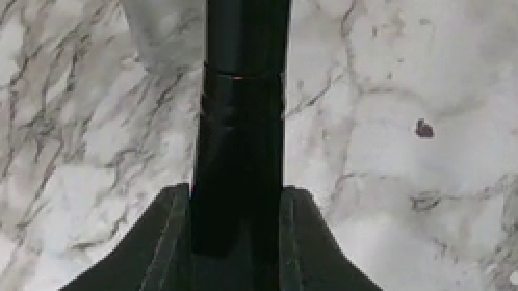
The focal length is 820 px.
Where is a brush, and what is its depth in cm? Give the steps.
Position in the image: (242, 53)
Edges: (206, 29), (287, 31)
Size in pixels = √((287 − 206)² + (31 − 29)²) = 81 px
True size ≈ 1.3 cm
Depth = focal length × true size / size in pixels = 820 × 1.3 / 81 = 13.2 cm
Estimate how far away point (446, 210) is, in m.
0.361
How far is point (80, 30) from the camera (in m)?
0.400
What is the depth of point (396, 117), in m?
0.376
